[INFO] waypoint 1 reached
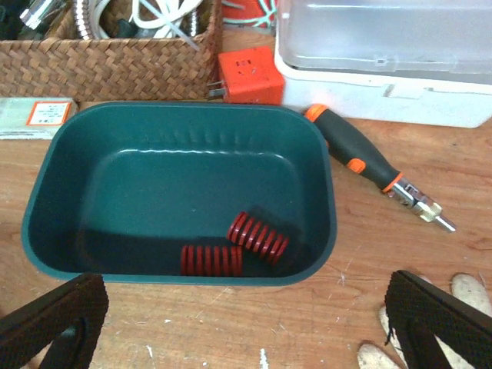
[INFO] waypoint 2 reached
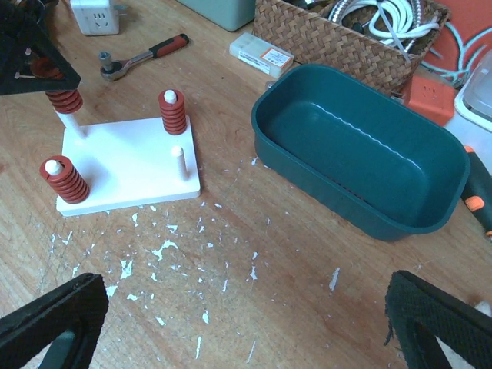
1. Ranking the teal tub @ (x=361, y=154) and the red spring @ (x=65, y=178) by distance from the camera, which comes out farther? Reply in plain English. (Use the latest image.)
The teal tub is the farther one.
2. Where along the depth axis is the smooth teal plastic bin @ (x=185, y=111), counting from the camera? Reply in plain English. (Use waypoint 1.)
I'd estimate 11.3 inches.
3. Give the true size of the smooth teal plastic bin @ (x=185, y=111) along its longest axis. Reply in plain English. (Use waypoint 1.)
Probably 9.6 inches.
